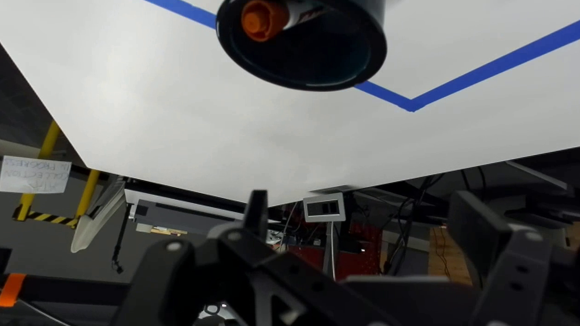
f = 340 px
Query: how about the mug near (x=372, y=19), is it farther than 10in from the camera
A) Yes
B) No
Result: B)
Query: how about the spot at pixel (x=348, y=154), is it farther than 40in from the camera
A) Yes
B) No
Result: B)
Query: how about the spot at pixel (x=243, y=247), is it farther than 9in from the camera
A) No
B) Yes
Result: A)
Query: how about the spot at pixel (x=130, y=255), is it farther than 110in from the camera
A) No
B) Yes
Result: B)
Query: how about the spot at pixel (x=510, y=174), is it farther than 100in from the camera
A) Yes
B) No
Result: B)
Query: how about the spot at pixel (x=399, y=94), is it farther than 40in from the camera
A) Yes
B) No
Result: B)
